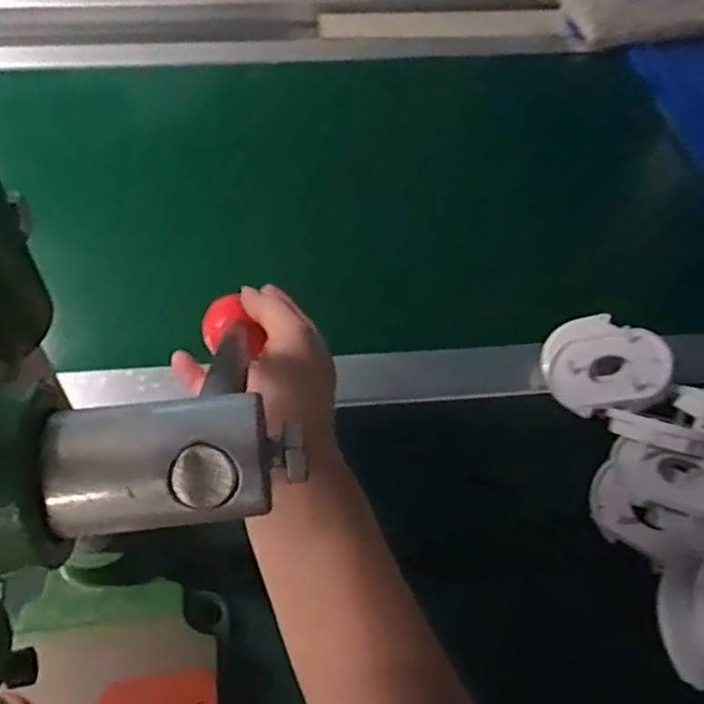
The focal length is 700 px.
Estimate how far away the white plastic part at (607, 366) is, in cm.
42.9
